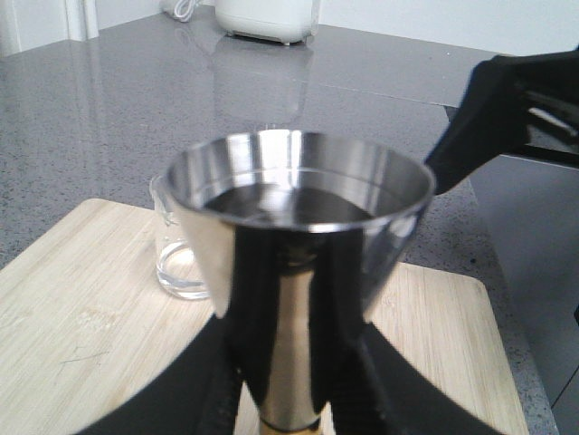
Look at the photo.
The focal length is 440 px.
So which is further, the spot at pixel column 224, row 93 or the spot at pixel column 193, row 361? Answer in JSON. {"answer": "spot at pixel column 224, row 93"}
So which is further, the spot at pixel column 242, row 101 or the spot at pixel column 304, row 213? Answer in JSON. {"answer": "spot at pixel column 242, row 101"}
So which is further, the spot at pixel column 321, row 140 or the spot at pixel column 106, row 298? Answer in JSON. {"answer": "spot at pixel column 106, row 298"}
